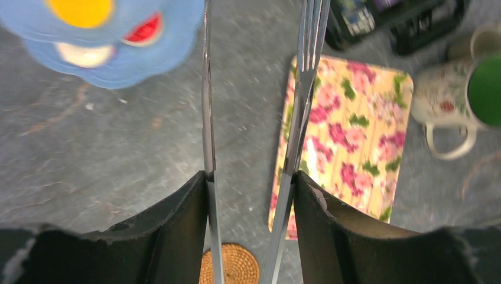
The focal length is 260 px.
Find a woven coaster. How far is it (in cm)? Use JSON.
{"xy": [238, 260], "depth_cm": 41.9}
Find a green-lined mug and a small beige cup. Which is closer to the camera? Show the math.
Green-lined mug: pixel (456, 99), depth: about 35.0 cm
Small beige cup: pixel (477, 44), depth: about 41.8 cm
Compare the depths: 35.0 < 41.8
Closer: green-lined mug
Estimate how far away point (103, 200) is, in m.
0.385
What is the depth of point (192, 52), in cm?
38.4
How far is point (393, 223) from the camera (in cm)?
45.9
